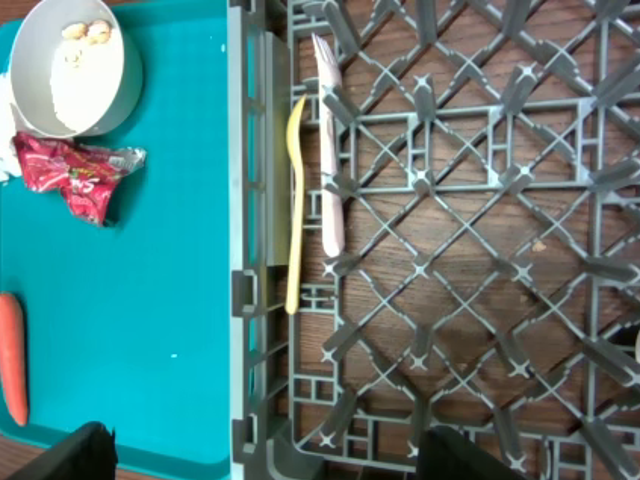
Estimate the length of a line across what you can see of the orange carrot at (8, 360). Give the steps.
True size ≈ 12.8 cm
Opposite edges: (3, 292), (14, 419)
Size in the image = √((14 - 3)² + (419 - 292)²) = 127 px
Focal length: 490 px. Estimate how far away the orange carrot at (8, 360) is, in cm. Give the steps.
Depth = focal length × true size / size in the image = 490 × 12.8 / 127 = 49.4 cm
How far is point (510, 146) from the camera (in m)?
0.317
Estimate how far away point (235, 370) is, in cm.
30.4
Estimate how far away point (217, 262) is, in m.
0.411
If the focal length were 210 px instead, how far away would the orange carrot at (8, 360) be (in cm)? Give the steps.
Depth = focal length × true size / size in the image = 210 × 12.8 / 127 = 21.2 cm
